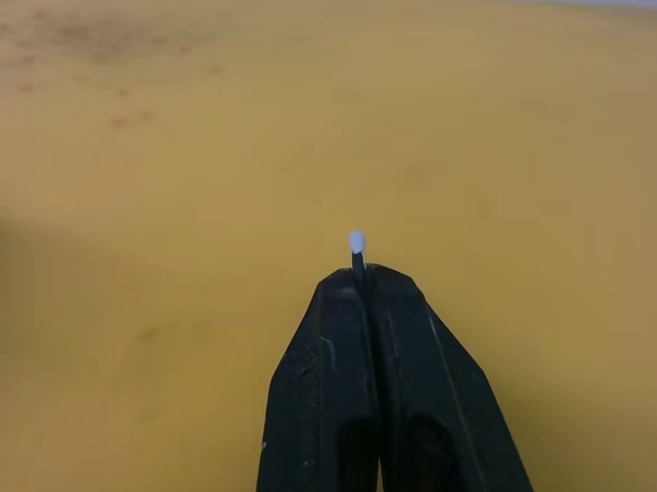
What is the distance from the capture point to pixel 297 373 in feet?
0.22

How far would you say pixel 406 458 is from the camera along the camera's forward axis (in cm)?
6.2

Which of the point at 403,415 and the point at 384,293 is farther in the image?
the point at 384,293

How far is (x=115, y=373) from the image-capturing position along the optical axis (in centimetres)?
10.5

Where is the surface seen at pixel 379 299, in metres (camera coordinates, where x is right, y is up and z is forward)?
(0.009, -0.010, 0.080)

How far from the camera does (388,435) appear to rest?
0.06m

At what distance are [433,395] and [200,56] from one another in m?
0.20

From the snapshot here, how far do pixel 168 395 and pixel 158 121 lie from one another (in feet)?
0.39

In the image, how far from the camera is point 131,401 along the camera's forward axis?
0.327 ft

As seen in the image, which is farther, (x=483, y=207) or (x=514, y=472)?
(x=483, y=207)

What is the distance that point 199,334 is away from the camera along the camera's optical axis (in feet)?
0.36

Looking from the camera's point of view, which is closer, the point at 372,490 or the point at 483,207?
the point at 372,490

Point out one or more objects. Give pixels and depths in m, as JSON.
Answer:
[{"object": "match", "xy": [354, 248], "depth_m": 0.108}]

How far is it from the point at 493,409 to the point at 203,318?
75 millimetres

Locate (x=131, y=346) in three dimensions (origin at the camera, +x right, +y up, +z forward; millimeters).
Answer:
(-50, -25, 110)

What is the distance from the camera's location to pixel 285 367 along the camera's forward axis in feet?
0.23

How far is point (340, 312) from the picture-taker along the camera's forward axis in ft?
0.25
